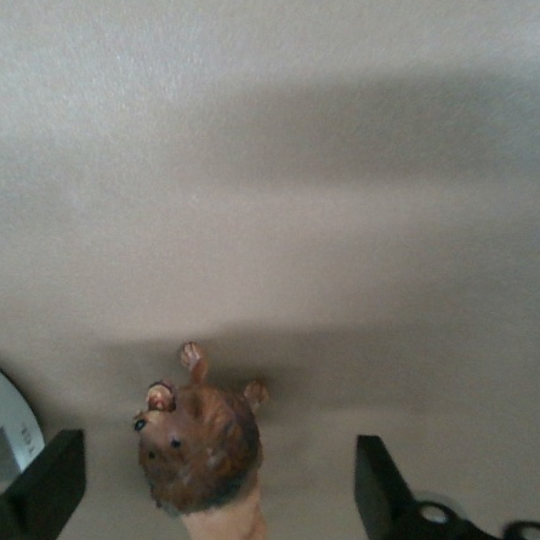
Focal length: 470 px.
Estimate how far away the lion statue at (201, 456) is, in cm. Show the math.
Actual size ≈ 3.7 cm
Opposite edges: (139, 455), (263, 457)
Size in pixels = sqrt((263 - 139)^2 + (457 - 455)^2) = 124 px
Depth = focal length * actual size / size in pixels = 470 * 3.7 / 124 = 14.0 cm
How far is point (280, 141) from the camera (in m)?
0.160
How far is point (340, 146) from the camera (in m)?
0.159
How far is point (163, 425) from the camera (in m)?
0.129
